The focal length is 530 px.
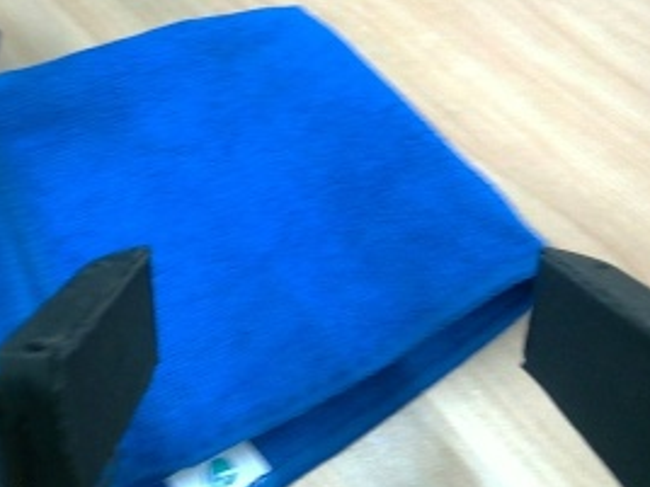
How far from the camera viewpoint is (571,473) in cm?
13.6

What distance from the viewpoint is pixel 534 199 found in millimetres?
185

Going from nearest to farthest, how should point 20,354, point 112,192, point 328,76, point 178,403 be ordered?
point 20,354
point 178,403
point 112,192
point 328,76

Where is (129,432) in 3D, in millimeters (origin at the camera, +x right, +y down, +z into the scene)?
(-47, 45, 124)

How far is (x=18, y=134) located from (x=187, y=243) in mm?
72

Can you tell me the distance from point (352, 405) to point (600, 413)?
0.075 metres

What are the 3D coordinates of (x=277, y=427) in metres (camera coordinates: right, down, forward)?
(-0.012, 0.048, 0.136)

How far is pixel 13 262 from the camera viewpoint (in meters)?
0.152

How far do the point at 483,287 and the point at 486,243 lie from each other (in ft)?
0.042

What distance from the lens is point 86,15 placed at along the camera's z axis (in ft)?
0.801

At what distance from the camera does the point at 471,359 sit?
153 millimetres

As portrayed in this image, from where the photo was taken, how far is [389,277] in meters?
0.140

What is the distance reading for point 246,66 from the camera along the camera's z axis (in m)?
0.190

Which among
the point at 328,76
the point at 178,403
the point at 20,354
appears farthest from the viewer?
the point at 328,76

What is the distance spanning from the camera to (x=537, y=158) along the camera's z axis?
0.640ft

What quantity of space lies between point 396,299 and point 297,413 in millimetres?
38

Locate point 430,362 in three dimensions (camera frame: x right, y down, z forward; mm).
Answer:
(29, 34, 150)

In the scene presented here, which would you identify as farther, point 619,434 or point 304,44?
point 304,44

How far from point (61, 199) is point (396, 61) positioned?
0.474ft

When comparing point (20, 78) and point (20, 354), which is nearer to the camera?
point (20, 354)

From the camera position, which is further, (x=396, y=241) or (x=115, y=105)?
(x=115, y=105)

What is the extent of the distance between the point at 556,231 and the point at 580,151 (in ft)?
0.130

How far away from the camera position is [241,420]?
127mm
